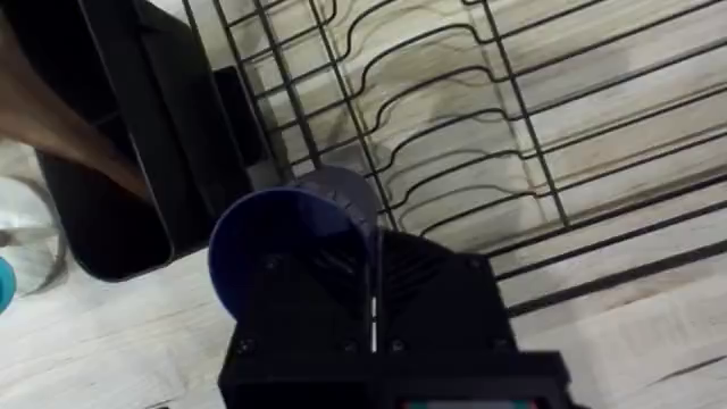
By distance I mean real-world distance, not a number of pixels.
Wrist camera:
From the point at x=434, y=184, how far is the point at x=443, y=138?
approx. 0.035 m
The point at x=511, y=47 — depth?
approx. 0.294 m
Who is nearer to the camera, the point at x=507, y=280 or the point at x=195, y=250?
the point at x=195, y=250
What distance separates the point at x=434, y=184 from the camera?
approx. 0.306 m
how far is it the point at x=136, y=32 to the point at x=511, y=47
approx. 0.237 m
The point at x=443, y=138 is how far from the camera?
approx. 0.303 m
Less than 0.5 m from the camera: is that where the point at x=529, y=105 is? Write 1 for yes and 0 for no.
1
